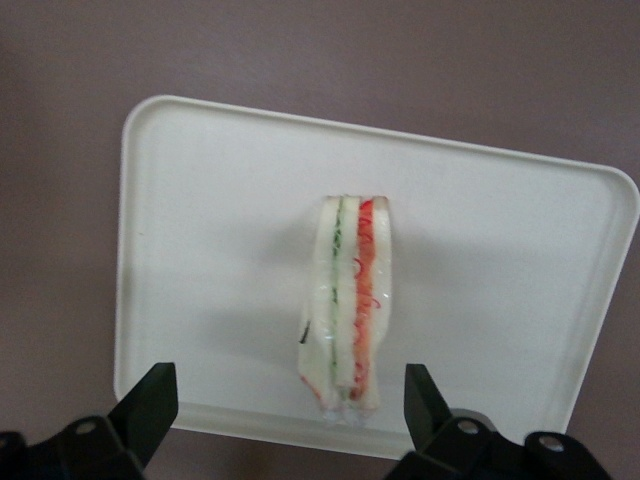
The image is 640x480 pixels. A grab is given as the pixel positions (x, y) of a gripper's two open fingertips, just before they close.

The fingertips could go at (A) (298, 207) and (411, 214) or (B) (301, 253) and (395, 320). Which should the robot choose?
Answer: B

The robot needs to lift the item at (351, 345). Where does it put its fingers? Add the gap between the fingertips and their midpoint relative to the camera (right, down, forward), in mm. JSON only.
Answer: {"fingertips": [[292, 310], [399, 318]], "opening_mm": 84, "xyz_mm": [18, 54, 301]}

